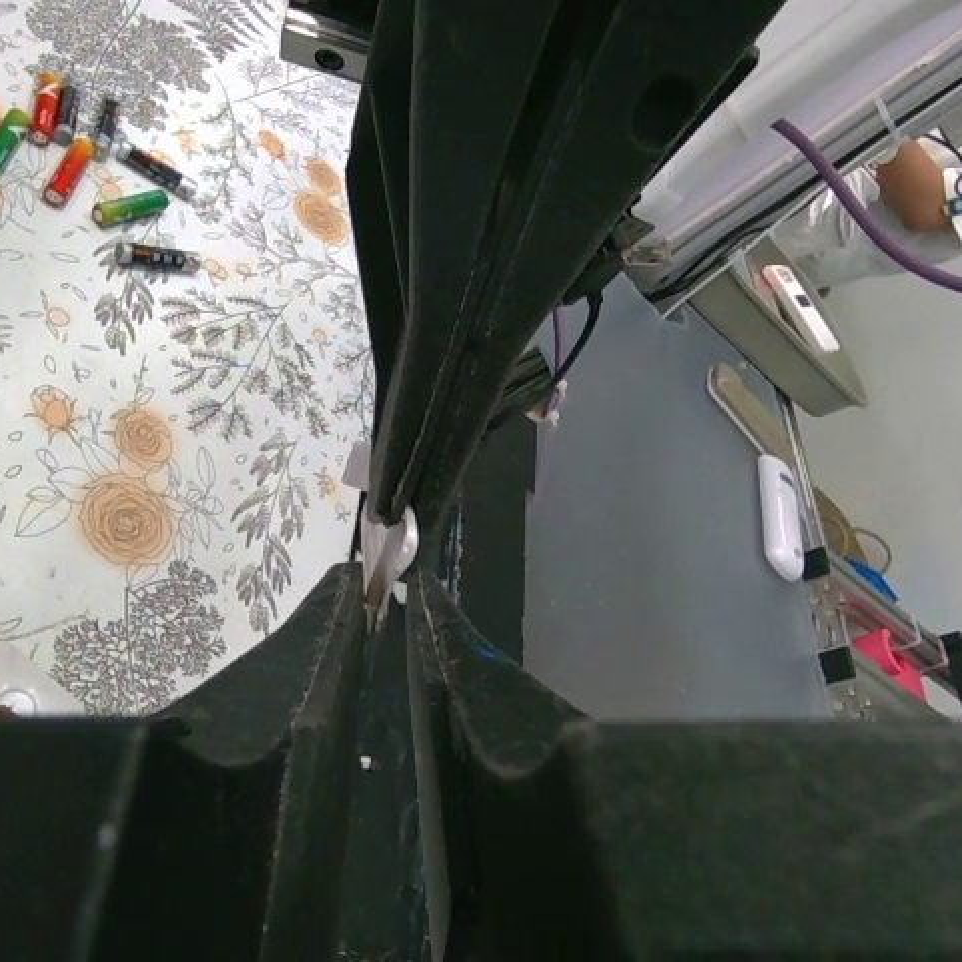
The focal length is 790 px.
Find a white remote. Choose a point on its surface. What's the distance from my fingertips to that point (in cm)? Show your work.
Where the fingertips would meet: at (384, 583), depth ≈ 14.9 cm
White remote: at (800, 311), depth ≈ 97.7 cm
Forward = object depth - fingertip depth = 97.7 - 14.9 = 82.8 cm
Right of the fingertips ≈ 51.4 cm
Down from the fingertips ≈ -23.9 cm
Distance = √(forward² + right² + down²) = √(82.8² + 51.4² + (-23.9)²) = 100.3 cm
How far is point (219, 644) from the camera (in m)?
0.325
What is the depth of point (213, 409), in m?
0.376
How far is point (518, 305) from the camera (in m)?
0.120
